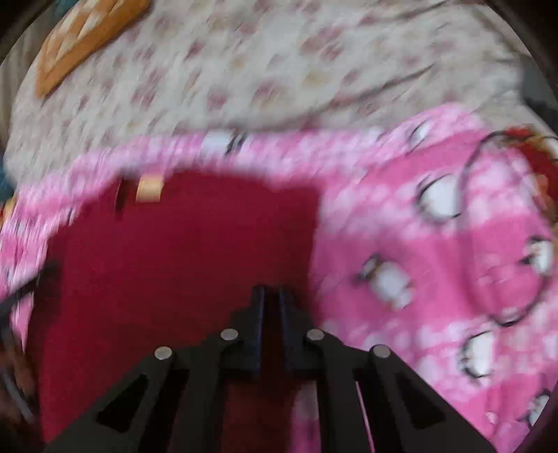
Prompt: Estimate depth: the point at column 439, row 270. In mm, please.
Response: 130 mm.

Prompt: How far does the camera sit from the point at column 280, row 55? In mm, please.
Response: Depth: 191 mm.

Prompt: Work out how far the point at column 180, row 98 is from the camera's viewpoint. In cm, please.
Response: 22.2 cm, roughly.

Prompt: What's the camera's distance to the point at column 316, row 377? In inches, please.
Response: About 2.5 in from the camera.

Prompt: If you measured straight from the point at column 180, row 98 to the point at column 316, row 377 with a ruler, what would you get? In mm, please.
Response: Roughly 315 mm in a straight line.

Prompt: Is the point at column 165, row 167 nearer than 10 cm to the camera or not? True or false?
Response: false

